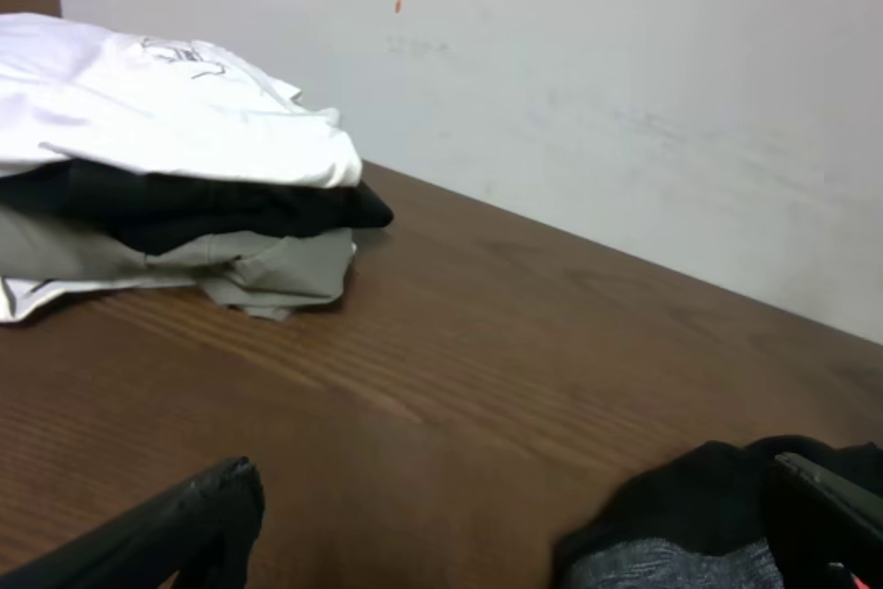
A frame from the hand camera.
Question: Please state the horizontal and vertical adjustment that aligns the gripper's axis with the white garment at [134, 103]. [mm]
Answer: 210 mm to the left, then 40 mm up

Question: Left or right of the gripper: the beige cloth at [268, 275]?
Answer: left

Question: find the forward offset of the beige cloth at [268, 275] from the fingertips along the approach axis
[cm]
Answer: 22.4 cm

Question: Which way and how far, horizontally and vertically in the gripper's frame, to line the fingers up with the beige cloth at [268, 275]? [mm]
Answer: 149 mm to the left, then 59 mm down

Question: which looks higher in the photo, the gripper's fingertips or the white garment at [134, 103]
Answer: the white garment at [134, 103]

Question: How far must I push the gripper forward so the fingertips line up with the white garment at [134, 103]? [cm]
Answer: 23.7 cm

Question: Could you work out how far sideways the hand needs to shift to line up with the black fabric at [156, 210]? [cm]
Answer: 19.1 cm to the left

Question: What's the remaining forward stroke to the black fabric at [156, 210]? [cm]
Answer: 20.1 cm

